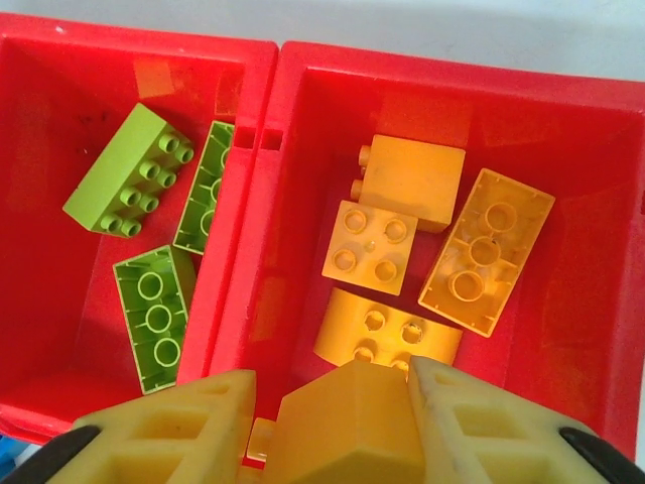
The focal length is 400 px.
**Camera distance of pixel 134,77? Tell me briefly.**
The depth of pixel 134,77 is 16.1 centimeters.

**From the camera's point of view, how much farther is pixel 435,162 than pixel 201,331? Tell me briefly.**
Relative to the camera, pixel 435,162 is deeper than pixel 201,331 by 3.4 centimeters.

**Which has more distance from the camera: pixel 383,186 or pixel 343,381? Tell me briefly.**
When pixel 343,381 and pixel 383,186 are compared by camera distance, the farther is pixel 383,186.

